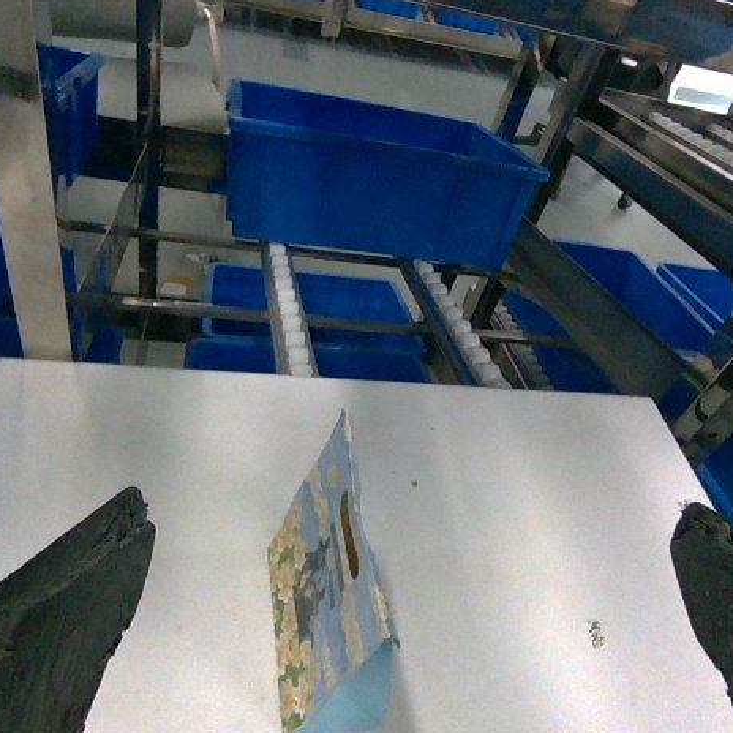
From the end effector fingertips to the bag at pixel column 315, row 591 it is 268 millimetres.
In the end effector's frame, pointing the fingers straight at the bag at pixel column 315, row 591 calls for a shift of 32 millimetres to the left and 209 millimetres down.
